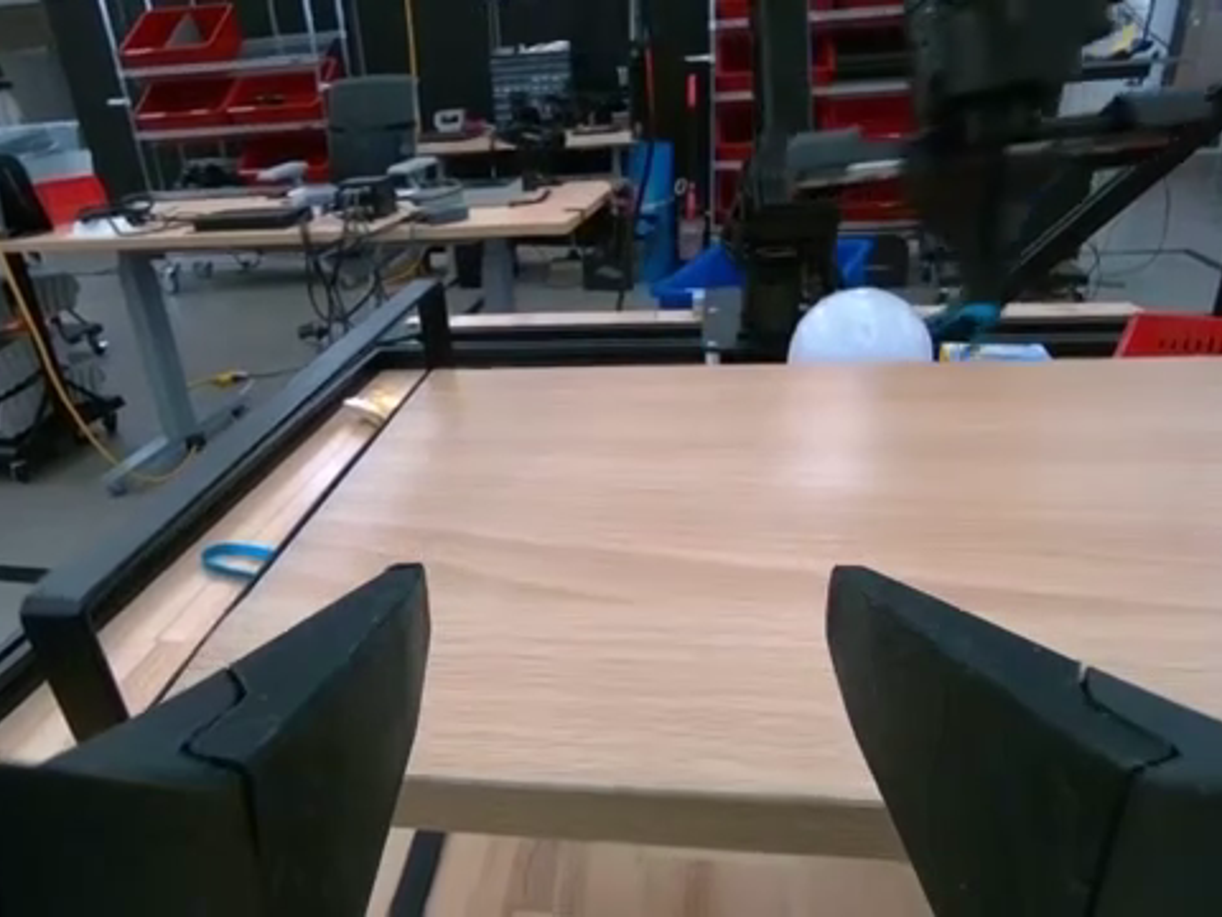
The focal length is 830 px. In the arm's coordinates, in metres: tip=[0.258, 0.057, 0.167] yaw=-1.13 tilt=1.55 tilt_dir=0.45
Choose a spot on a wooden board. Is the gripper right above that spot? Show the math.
Wooden board: pixel (1116, 500)
Spot straight below the gripper: (654, 839)
Gap right in the picture ≈ 0.127 m
Gap up in the picture ≈ 0.095 m
Picture right, in the arm's axes = (cos(yaw), sin(yaw)) = (cos(-1.13), sin(-1.13)) = (0.427, -0.904)
Picture up, in the arm's axes = (-sin(yaw), cos(yaw)) = (0.904, 0.427)
Move = gap right · picture right + gap up · picture up = 0.127 · (0.427, -0.904) + 0.095 · (0.904, 0.427) = (0.140, -0.074) m
New position = tip + move = (0.258, 0.057) + (0.140, -0.074) = (0.398, -0.017) m
Length of the move = √(0.140² + (-0.074)²) = 0.158 m
Lined up (within 0.02 m)? 0.158 ≥ 0.02, so no
